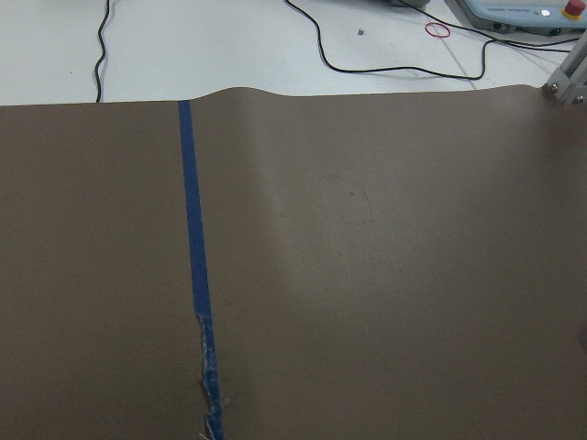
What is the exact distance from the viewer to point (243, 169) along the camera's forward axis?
331 mm

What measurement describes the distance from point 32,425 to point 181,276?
0.357ft

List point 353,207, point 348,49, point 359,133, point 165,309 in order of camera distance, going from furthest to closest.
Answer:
point 348,49 > point 359,133 > point 353,207 > point 165,309

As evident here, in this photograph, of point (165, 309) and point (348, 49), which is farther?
point (348, 49)

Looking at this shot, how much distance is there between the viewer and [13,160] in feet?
1.012

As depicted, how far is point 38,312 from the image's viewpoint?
0.250 metres

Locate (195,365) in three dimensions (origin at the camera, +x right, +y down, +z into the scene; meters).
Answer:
(-0.056, 0.082, 0.244)

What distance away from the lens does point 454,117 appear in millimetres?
399

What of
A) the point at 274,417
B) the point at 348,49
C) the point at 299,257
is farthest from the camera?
the point at 348,49

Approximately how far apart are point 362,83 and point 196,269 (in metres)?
0.411

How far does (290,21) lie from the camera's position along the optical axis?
0.654 m

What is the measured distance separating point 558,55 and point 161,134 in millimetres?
676

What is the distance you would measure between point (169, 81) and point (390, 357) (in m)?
0.438

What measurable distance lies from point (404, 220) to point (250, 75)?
1.121ft

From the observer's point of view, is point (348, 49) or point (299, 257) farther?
point (348, 49)

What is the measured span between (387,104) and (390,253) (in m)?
0.164

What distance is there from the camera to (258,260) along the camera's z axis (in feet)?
0.942

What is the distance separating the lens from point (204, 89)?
53.8 centimetres

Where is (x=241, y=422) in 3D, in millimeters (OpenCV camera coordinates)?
(-28, 108, 230)

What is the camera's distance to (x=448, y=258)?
1.009ft

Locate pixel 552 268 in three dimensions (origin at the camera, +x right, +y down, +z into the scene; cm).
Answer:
(19.1, 3.4, 31.4)

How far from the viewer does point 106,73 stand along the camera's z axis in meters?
0.530

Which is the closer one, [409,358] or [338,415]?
[338,415]
